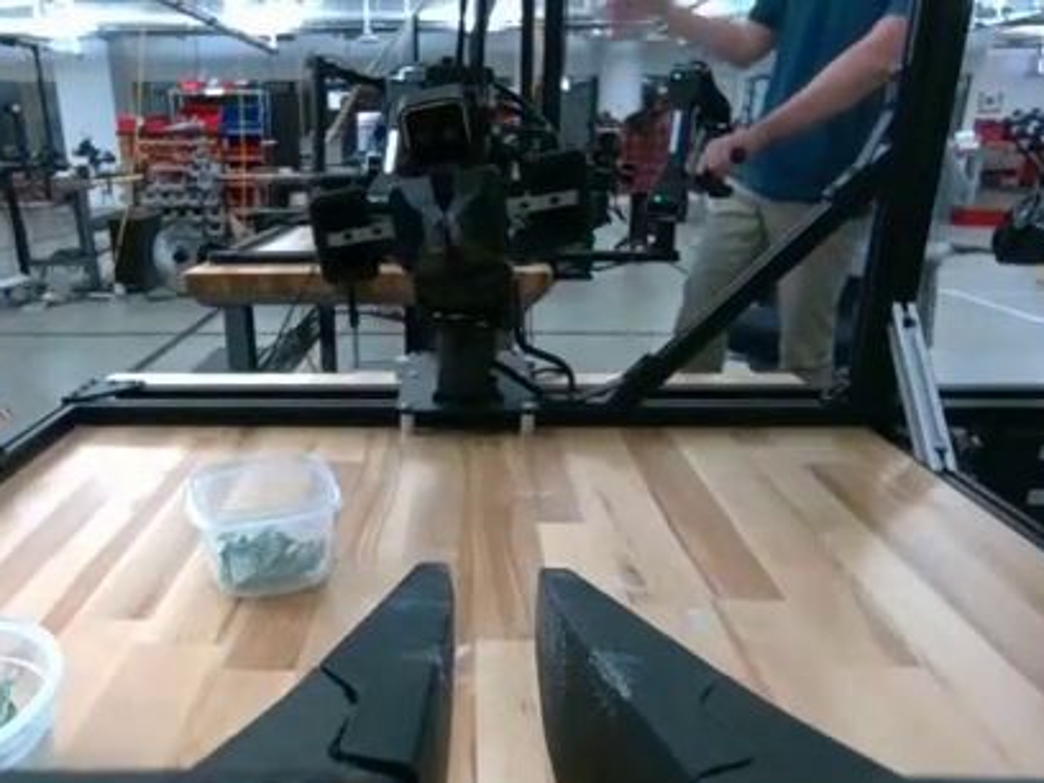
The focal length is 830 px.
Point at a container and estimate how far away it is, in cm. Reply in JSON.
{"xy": [249, 490], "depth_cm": 58.7}
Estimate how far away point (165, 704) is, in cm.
38.8
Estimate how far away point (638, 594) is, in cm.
48.2
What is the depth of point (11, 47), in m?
4.445
